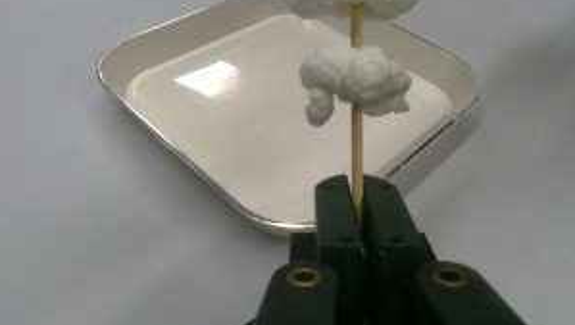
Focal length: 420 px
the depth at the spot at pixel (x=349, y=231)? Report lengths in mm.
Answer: around 82 mm
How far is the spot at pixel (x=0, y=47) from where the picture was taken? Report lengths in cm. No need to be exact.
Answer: around 24 cm
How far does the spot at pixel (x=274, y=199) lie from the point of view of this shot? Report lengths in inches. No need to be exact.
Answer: around 7 in
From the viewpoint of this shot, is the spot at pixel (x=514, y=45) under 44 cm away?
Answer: yes
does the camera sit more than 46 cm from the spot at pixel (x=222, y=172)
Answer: no
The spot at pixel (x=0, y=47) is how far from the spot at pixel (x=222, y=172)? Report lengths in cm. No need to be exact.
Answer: around 16 cm
